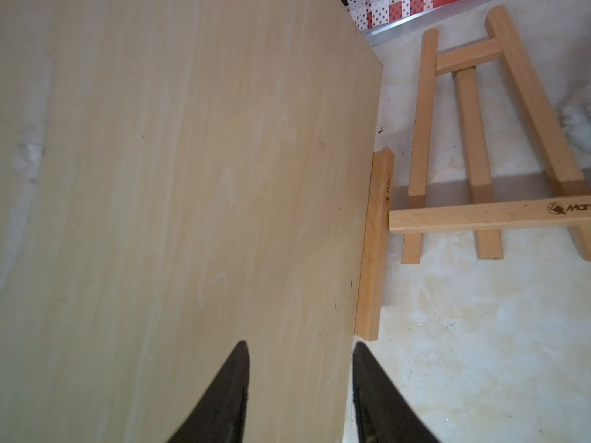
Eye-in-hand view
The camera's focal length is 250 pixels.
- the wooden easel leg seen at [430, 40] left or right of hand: Right
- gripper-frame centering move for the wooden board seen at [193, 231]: 5.7 cm to the left, 2.1 cm up
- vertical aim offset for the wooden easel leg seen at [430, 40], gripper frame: 13.5 cm up
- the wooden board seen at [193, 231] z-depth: 13.7 cm
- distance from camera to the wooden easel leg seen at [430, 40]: 31.4 cm
